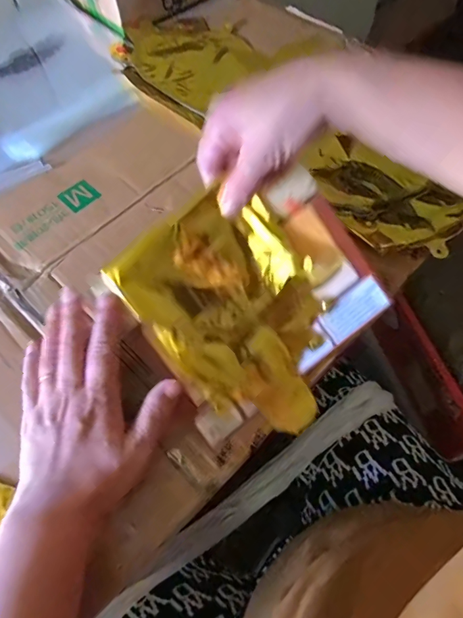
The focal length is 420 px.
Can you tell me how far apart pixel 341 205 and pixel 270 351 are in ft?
0.570

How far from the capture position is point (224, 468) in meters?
0.326

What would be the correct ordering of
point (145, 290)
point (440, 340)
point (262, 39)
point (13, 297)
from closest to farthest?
point (145, 290) < point (13, 297) < point (262, 39) < point (440, 340)

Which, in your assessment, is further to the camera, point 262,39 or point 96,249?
point 262,39

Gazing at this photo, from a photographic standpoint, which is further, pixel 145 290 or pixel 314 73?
pixel 145 290

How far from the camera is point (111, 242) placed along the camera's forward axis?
411 mm

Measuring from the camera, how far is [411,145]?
0.280 meters

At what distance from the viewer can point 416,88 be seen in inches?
10.03

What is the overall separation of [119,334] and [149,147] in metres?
0.238

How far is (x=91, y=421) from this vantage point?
29.2cm

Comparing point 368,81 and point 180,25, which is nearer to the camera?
point 368,81

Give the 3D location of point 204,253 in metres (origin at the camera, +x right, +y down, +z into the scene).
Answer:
(-0.022, -0.045, 0.342)

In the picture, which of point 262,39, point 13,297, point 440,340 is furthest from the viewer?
point 440,340

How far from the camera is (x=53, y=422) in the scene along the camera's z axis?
29.4 cm

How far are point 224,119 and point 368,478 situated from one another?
42.4cm

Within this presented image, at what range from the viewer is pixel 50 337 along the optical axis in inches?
12.61

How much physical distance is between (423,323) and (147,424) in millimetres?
532

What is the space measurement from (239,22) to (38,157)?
32.6 cm

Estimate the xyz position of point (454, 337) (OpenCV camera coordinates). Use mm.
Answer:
(349, 44, 664)

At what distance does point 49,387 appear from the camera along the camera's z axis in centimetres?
30.8

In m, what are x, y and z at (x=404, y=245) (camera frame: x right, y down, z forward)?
(0.163, -0.060, 0.399)

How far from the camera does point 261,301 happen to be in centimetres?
34.7

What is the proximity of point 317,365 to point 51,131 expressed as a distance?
0.393 metres
